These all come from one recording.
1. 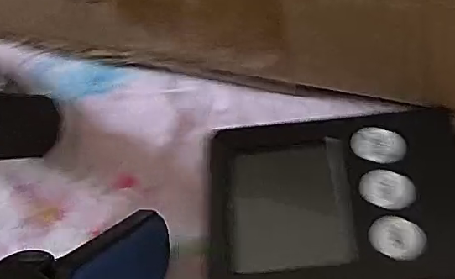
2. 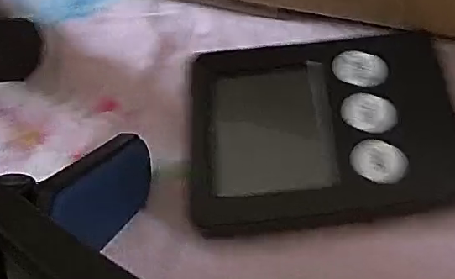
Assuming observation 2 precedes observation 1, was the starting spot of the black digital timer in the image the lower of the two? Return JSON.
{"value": "no"}
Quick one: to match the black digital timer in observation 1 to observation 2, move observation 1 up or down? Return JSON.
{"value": "up"}
